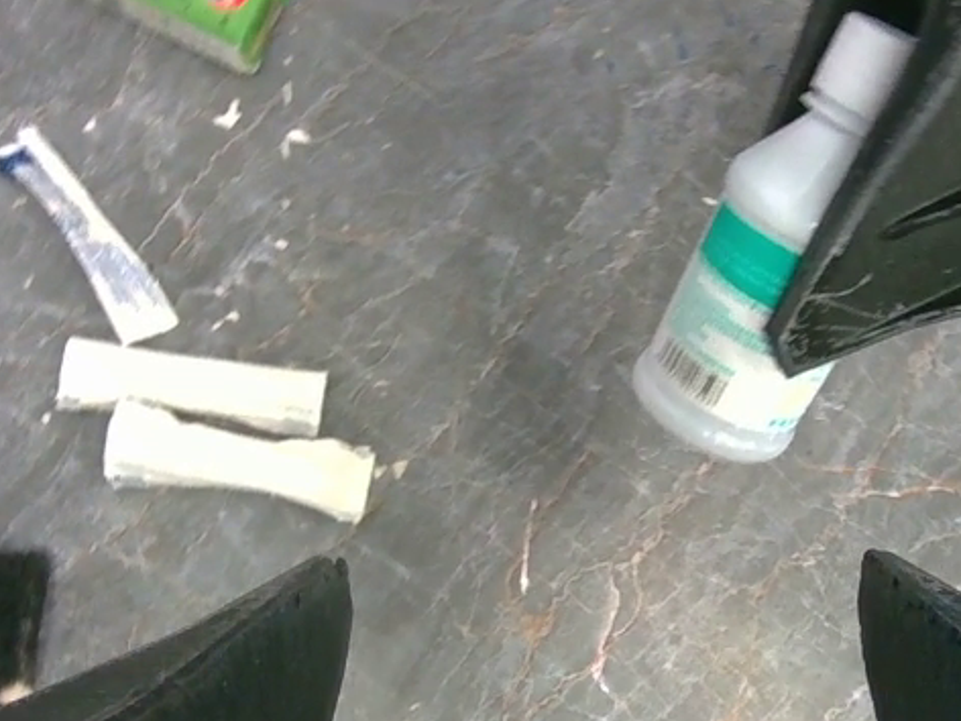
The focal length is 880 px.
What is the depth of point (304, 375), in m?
0.301
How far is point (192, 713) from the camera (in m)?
0.092
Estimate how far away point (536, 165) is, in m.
0.340
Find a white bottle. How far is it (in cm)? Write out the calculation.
Pixel: (715, 390)
Opposite edges: (696, 444), (894, 29)
Size in the image = sqrt((894 - 696)^2 + (444 - 29)^2) = 460 px
Real size ≈ 9.9 cm
Depth = focal length * real size / size in the image = 880 * 9.9 / 460 = 18.9 cm
